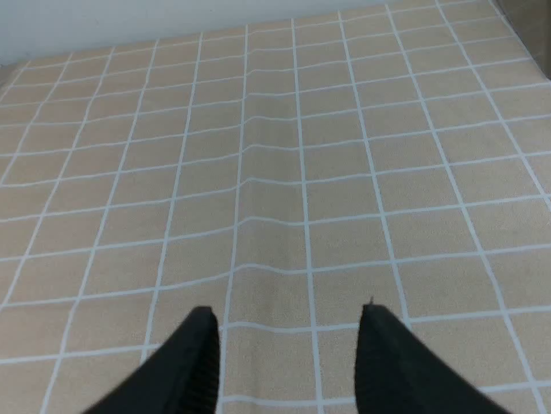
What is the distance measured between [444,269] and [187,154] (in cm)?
21.3

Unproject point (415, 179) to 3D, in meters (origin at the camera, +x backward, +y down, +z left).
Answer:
(-0.346, -0.019, -0.093)

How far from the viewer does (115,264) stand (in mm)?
330

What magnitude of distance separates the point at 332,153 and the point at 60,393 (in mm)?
231

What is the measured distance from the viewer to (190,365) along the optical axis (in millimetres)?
88

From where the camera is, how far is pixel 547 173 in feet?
1.085

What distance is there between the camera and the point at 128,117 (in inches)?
17.94

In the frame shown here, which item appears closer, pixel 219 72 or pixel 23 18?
pixel 219 72

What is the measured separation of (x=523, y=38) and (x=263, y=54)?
229 millimetres

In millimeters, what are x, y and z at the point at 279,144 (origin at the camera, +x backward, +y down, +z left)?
(-395, -48, -3)

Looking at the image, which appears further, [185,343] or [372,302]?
[372,302]

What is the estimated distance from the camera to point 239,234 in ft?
1.088

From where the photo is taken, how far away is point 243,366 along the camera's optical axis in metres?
0.263

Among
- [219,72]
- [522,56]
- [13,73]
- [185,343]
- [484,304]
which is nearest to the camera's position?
[185,343]

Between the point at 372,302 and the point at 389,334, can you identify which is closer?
the point at 389,334

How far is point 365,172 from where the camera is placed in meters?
0.357

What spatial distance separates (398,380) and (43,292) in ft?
0.939

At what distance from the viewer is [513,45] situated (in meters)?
0.446

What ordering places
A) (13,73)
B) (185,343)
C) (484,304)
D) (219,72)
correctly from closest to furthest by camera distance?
(185,343) → (484,304) → (219,72) → (13,73)

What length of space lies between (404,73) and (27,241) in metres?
0.322

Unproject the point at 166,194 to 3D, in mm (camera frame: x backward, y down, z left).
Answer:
(-373, -9, 79)

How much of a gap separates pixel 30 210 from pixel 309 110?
0.742ft

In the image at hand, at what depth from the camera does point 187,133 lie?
16.72 inches
